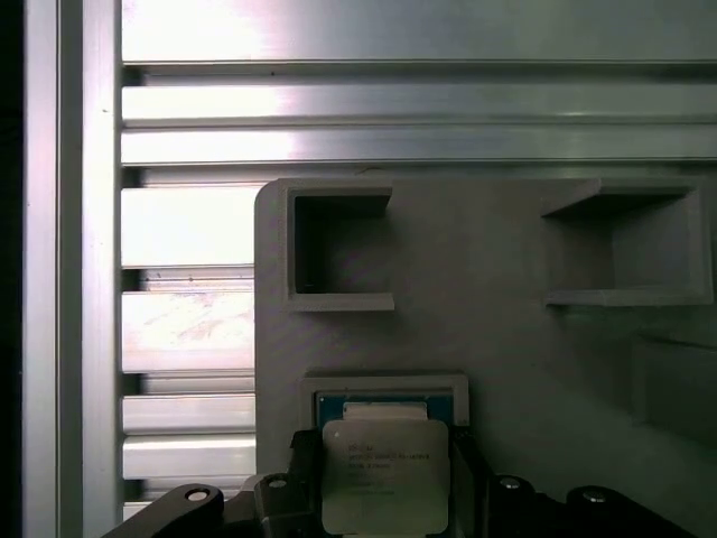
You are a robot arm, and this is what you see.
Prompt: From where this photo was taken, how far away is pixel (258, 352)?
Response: 16.4 cm.

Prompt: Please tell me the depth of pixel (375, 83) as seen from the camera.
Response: 17.6 cm.

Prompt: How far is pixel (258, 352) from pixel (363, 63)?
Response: 11.9 cm.

